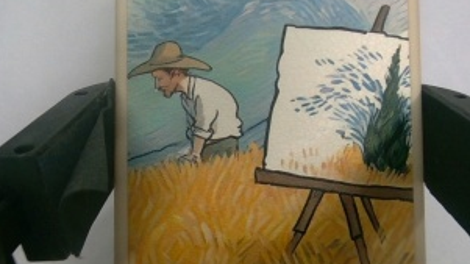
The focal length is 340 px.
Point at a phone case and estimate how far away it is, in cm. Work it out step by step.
Pixel: (270, 205)
Edge pixels: (122, 123), (419, 123)
Size in pixels = 419 - 122 = 297 px
Actual size ~ 7.3 cm
Depth = focal length * actual size / size in pixels = 340 * 7.3 / 297 = 8.4 cm
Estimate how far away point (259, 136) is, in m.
0.081
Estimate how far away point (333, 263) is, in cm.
7.9
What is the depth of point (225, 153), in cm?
8.0
